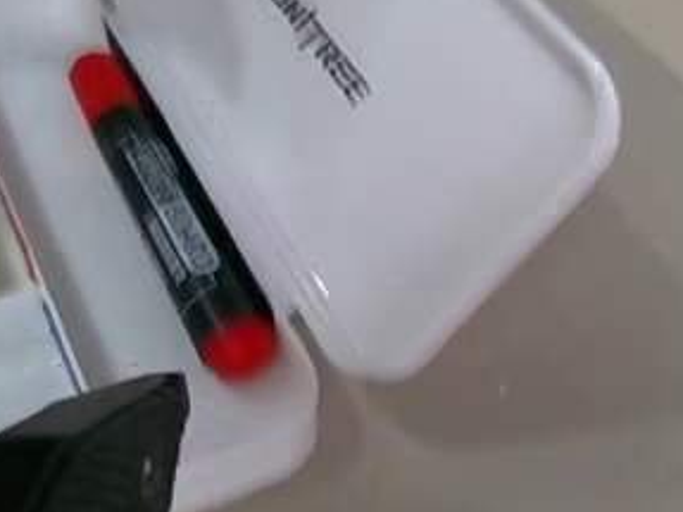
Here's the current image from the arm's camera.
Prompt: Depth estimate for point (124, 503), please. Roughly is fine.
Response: 84 mm

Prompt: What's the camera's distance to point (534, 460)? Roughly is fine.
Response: 214 mm

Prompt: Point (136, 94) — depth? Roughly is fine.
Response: 274 mm

